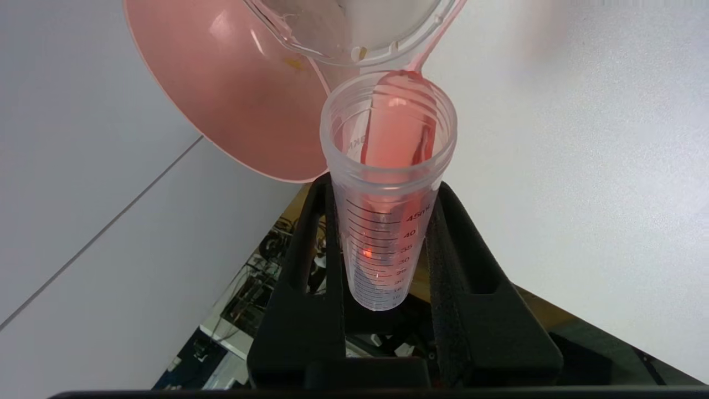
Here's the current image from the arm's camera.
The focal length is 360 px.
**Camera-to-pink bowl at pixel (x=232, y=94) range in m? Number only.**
0.27

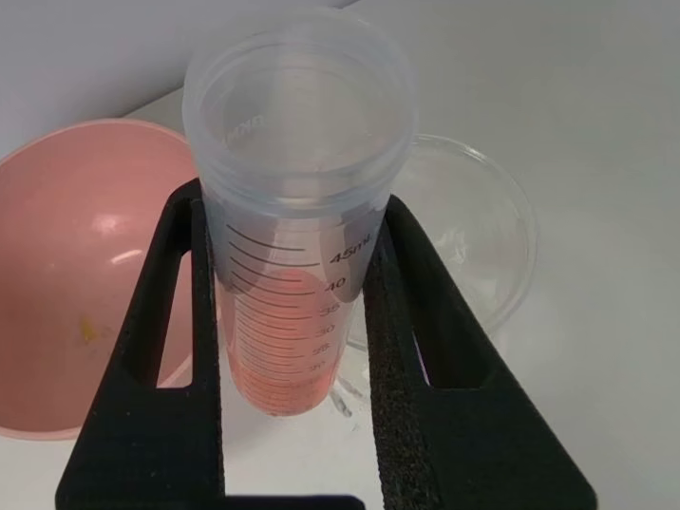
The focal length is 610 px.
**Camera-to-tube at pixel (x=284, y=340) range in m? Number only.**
0.13

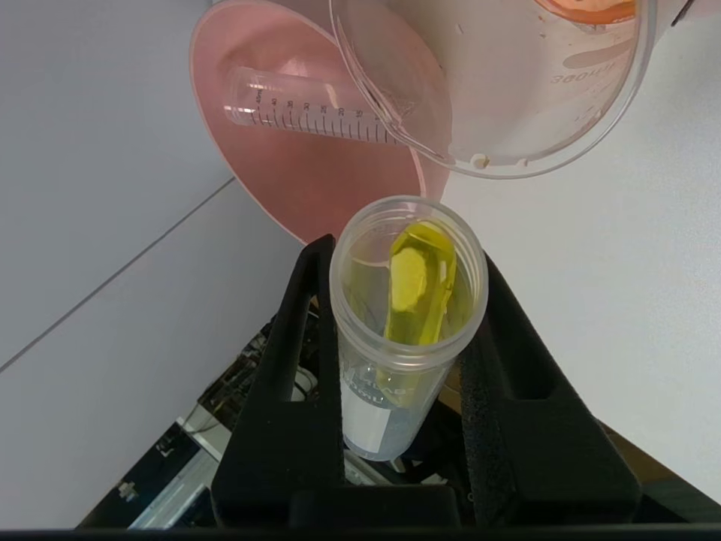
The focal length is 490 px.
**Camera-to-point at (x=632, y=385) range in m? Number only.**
0.33

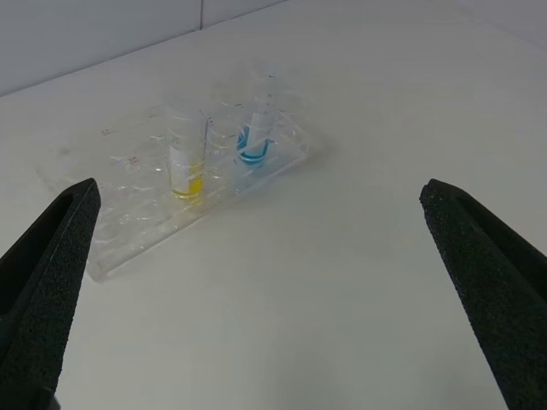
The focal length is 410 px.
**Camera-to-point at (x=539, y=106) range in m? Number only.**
0.58

